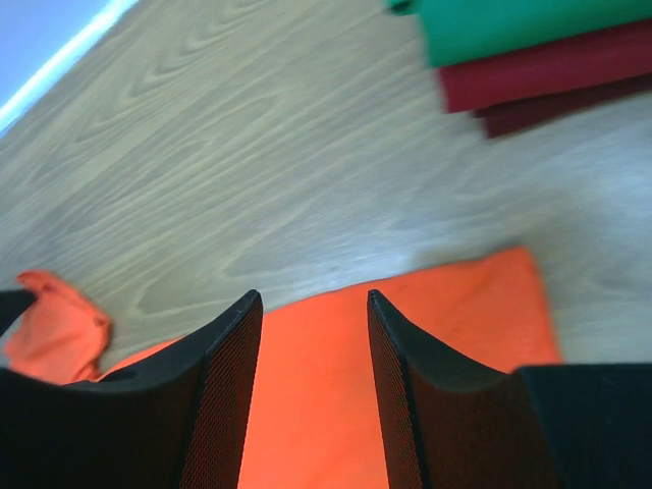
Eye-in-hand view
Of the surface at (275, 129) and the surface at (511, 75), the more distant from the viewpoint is the surface at (275, 129).
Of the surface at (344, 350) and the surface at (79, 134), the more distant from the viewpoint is the surface at (79, 134).
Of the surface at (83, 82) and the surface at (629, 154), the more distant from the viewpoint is the surface at (83, 82).
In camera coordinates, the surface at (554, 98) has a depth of 16.2 cm.
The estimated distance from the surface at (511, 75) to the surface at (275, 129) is 15.5 cm.
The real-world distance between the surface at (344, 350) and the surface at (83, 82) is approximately 34.3 cm.
